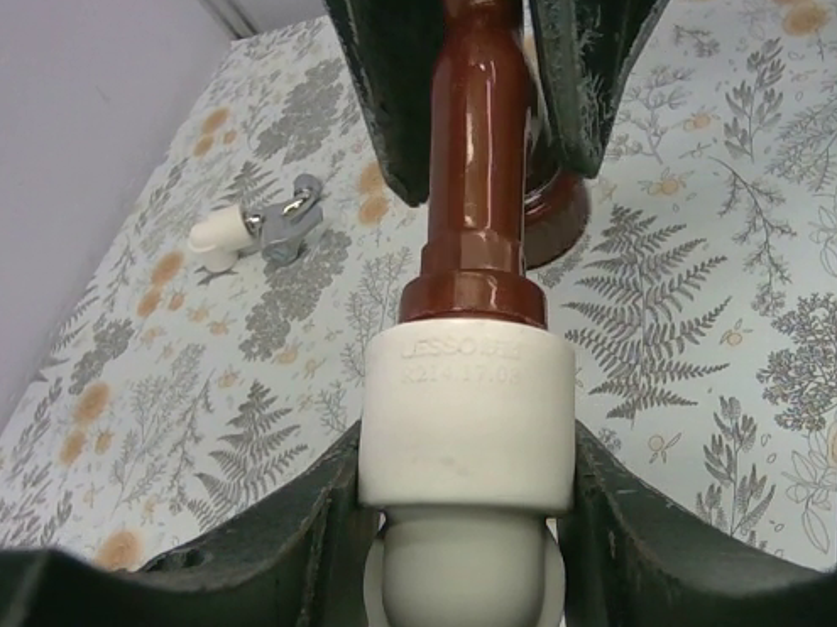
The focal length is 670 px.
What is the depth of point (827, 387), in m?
0.332
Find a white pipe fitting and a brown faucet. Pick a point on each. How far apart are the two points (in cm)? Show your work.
White pipe fitting: pixel (467, 418), depth ≈ 9.8 cm
Brown faucet: pixel (491, 227), depth ≈ 11.5 cm
Offset in the image plane ≈ 3.2 cm
Depth offset = 11.5 - 9.8 = 1.7 cm
Straight-line distance = √(offset in the image plane² + depth offset²) = √(3.2² + 1.7²) = 3.6 cm
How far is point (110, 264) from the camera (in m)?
0.698
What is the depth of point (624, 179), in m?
0.456
